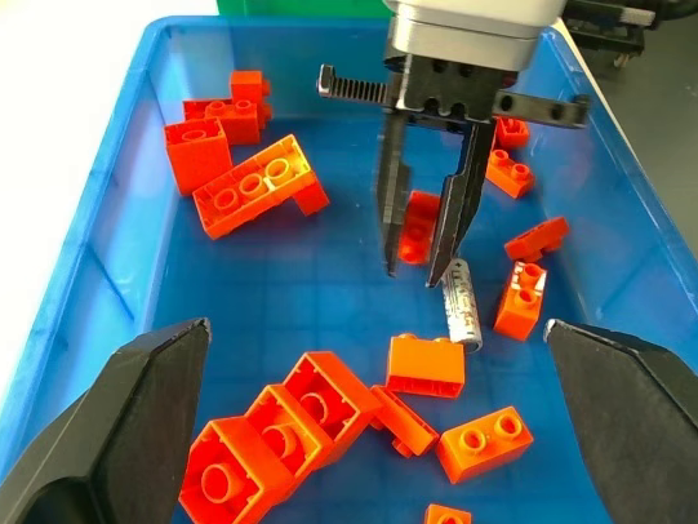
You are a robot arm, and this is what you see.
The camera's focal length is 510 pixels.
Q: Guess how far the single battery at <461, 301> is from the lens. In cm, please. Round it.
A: approximately 22 centimeters
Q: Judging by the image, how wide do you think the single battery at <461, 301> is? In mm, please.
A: approximately 14 millimeters
